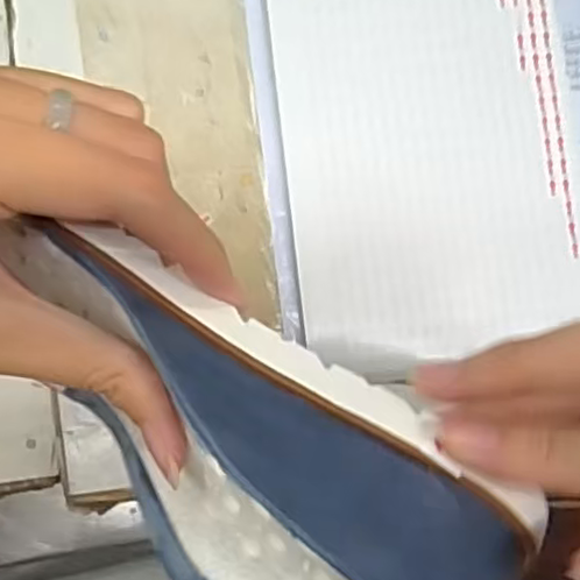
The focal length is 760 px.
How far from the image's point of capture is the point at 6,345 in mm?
190

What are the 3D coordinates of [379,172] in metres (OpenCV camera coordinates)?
(0.044, -0.058, 0.387)

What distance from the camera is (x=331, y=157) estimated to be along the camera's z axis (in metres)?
0.385

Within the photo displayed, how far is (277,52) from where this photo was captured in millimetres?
388

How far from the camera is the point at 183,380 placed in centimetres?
18.6

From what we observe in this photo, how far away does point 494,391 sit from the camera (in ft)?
0.588

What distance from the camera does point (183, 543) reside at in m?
0.215

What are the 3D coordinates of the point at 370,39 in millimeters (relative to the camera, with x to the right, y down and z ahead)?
(40, -125, 394)

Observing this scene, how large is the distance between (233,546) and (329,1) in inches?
11.31

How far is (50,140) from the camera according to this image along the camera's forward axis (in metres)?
0.170

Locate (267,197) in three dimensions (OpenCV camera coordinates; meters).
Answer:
(-0.012, -0.046, 0.387)

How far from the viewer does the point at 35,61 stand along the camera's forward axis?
380 mm

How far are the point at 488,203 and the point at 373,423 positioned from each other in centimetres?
23.0

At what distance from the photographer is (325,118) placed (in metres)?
0.386
